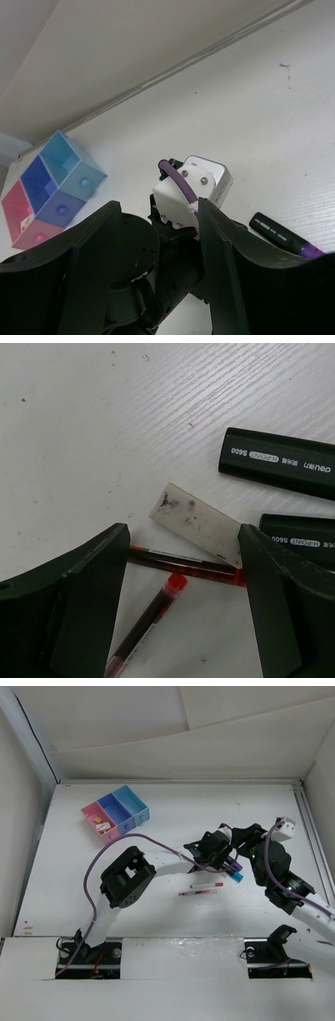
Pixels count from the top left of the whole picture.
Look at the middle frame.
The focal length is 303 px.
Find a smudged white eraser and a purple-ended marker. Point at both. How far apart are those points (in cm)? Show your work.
Smudged white eraser: at (197, 523), depth ≈ 15.4 cm
Purple-ended marker: at (309, 466), depth ≈ 14.4 cm
Difference across the image ≈ 6.0 cm
Depth difference = 15.4 - 14.4 = 1.0 cm
Distance = √(difference across the image² + depth difference²) = √(6.0² + 1.0²) = 6.1 cm
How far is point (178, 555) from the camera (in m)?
0.166
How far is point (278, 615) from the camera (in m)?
0.083
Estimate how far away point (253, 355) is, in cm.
15.7
